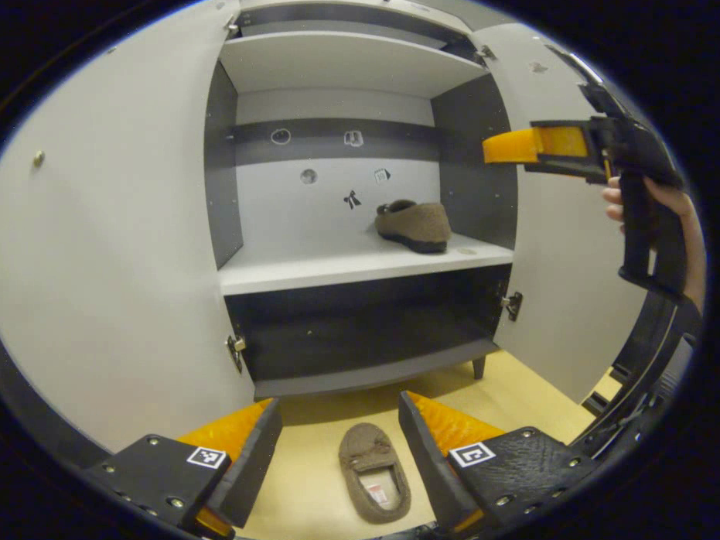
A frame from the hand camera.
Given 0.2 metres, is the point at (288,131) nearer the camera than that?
no
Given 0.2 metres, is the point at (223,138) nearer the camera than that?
no
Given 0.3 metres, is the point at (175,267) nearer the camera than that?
yes
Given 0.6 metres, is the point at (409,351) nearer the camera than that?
yes
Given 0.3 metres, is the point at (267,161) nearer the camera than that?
no
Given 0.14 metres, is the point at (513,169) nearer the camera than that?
no
